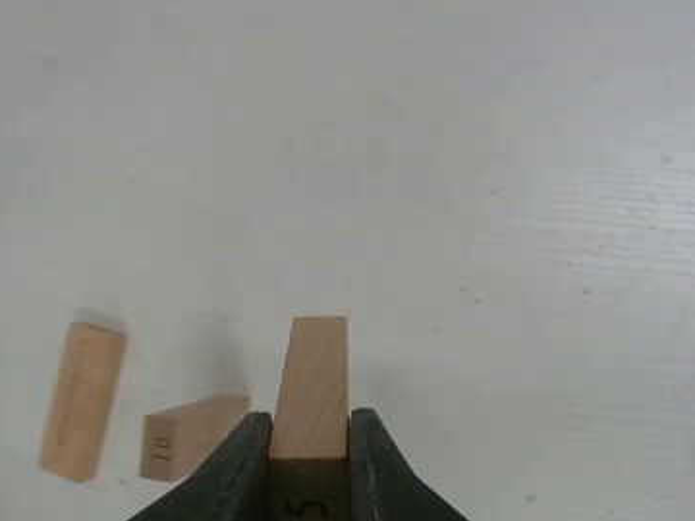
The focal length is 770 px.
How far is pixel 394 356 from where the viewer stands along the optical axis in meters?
0.34

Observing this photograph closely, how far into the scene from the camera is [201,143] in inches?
14.39

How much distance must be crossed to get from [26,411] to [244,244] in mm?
146

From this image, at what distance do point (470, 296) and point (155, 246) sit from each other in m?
0.15

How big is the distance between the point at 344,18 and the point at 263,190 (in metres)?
0.09

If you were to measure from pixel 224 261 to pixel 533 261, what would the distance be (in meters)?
0.14

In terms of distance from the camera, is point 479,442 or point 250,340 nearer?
point 479,442

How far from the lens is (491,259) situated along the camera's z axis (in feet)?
1.08

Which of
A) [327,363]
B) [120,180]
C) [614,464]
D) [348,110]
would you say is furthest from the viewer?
[120,180]

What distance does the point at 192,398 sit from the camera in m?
0.36

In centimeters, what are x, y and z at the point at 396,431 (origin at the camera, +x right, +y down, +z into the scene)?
(2.2, 7.6, 33.4)

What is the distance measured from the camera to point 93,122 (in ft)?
1.25

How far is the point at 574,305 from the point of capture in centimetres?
31.8

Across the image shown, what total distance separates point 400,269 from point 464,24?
10.8cm

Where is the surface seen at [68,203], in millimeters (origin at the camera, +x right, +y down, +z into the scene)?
(-139, -28, 382)

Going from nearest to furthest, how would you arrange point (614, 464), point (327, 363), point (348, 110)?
point (327, 363), point (614, 464), point (348, 110)

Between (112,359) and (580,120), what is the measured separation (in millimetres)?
237

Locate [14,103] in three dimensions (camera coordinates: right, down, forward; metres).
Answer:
(-0.170, -0.080, 0.393)

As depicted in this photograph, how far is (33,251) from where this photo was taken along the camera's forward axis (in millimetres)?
386

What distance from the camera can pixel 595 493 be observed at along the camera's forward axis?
311 mm

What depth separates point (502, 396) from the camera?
12.74 inches

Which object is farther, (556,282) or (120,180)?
(120,180)

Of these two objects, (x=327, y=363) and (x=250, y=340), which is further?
(x=250, y=340)
